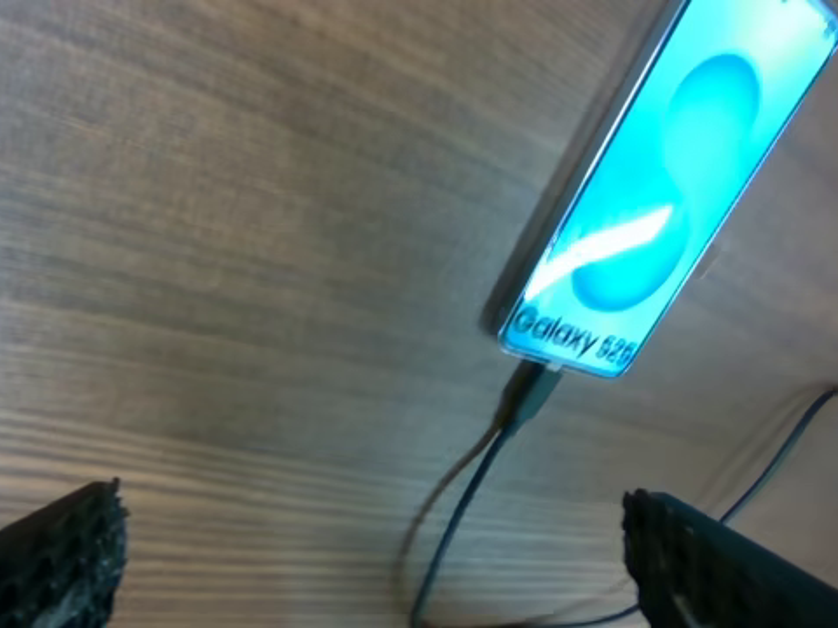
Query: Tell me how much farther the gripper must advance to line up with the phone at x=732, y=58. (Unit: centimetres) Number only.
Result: 12.8
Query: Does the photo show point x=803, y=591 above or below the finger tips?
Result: below
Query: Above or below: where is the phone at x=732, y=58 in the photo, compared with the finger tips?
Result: above
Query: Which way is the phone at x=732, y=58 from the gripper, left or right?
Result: right
